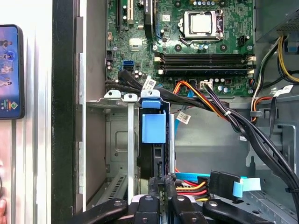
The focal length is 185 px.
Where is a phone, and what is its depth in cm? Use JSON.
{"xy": [11, 72], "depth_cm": 32.2}
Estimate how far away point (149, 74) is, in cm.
30.7
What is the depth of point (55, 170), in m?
0.15
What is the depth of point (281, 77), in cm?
27.9
